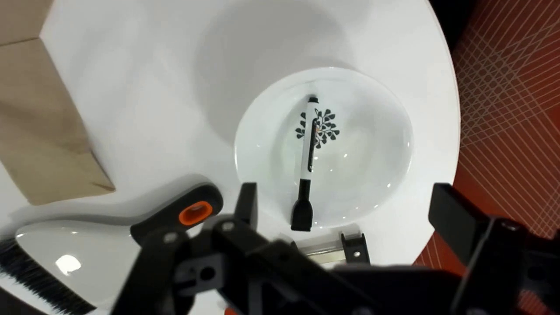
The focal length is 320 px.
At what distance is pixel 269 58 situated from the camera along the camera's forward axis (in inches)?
11.27

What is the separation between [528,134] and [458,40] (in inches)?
9.04

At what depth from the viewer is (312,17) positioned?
10.71 inches

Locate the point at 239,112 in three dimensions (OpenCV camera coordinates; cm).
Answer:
(-4.1, -4.5, 30.8)

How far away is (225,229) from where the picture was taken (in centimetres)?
11.2

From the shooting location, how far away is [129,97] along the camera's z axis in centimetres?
30.0

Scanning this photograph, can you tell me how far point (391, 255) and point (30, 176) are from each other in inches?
16.45

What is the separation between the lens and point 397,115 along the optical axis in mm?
266

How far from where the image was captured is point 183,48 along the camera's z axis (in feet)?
0.922

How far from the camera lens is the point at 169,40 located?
0.911 feet

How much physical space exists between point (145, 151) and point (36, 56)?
0.121 metres

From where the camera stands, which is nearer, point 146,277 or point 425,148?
point 146,277

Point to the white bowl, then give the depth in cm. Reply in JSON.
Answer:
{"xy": [372, 166], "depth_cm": 31.1}

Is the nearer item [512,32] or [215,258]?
[215,258]

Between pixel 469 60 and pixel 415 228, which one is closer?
pixel 415 228

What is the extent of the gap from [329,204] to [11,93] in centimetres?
31.4

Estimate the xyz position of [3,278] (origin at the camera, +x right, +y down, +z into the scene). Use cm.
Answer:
(-35.7, 15.3, 41.1)

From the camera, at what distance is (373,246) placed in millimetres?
392
